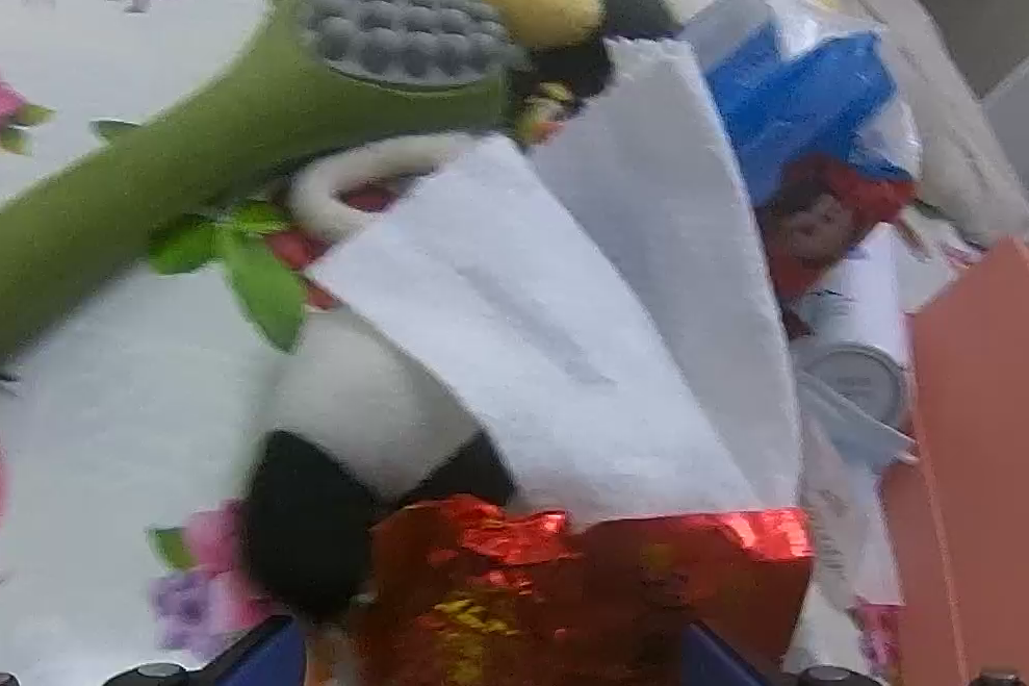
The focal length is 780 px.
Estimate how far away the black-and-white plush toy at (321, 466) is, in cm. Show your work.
Actual size ~ 5.5 cm
Opposite edges: (242, 521), (441, 384)
Size in pixels = sqrt((441 - 242)**2 + (521 - 384)**2) = 242 px
Distance = focal length * actual size / size in pixels = 780 * 5.5 / 242 = 17.7 cm
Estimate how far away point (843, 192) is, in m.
0.236
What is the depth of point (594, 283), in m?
0.186
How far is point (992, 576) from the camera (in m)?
0.260
